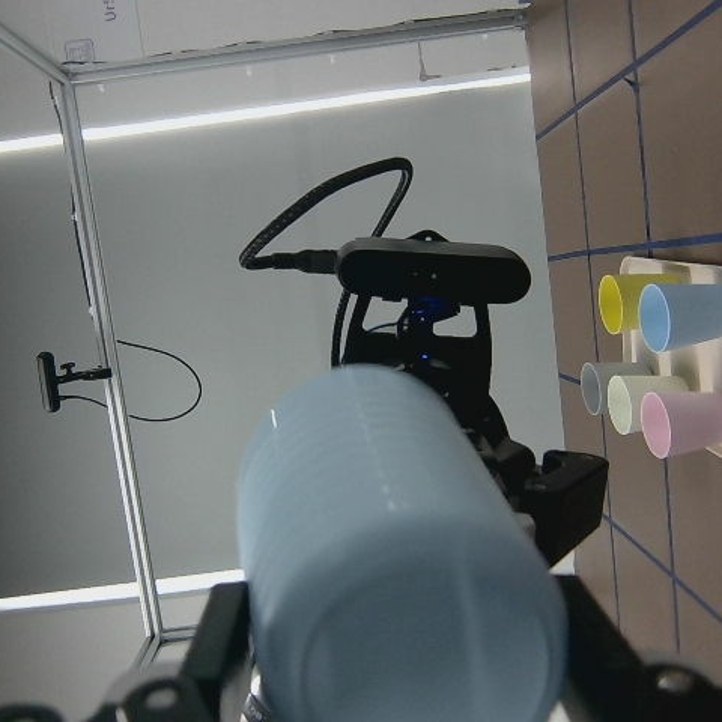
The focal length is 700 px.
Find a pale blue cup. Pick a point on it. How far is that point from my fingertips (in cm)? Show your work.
Where the fingertips would meet: at (397, 612), depth ≈ 16.0 cm
Pale blue cup: at (682, 315), depth ≈ 73.6 cm
Ahead = object depth - fingertip depth = 73.6 - 16.0 = 57.6 cm
Right of the fingertips ≈ 34.2 cm
Down from the fingertips ≈ -10.6 cm
Straight-line distance = √(ahead² + right² + down²) = √(57.6² + 34.2² + (-10.6)²) = 67.8 cm
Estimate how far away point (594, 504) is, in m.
0.243
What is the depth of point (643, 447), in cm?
105.4
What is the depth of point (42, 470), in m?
2.277
